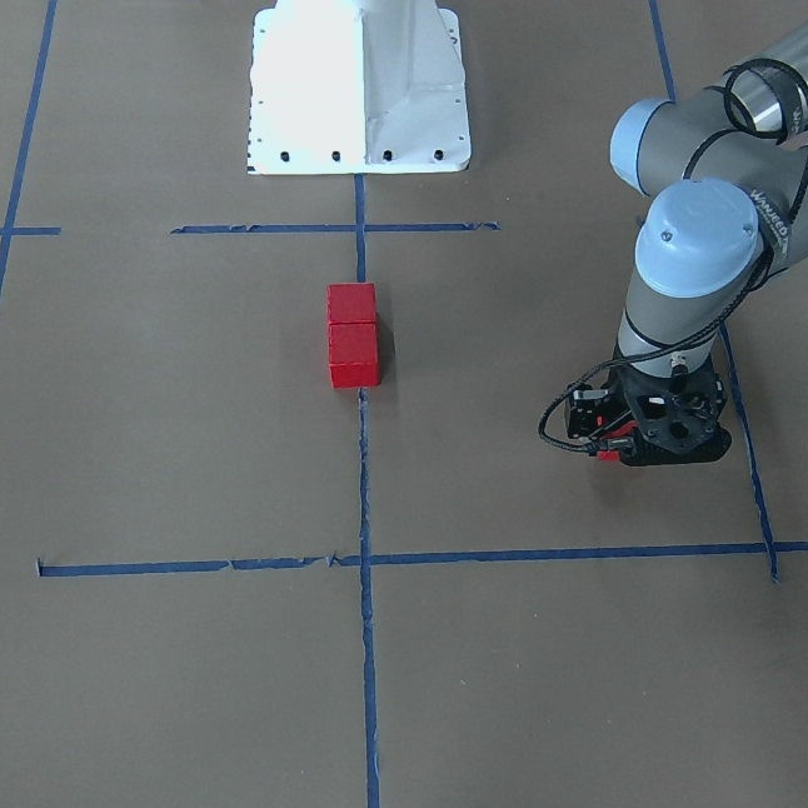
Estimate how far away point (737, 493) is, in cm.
88.4
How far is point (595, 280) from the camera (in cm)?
97.9
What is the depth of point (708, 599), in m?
0.833
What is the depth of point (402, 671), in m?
0.790
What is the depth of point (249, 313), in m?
0.947
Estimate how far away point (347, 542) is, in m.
0.843
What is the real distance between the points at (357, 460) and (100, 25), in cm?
69.6
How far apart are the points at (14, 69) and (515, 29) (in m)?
0.637
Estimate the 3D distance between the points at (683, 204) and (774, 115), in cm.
20.8
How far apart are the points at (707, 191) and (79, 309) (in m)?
0.663
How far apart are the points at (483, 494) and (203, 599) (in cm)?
29.0
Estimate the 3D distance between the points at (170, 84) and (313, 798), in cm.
85.6
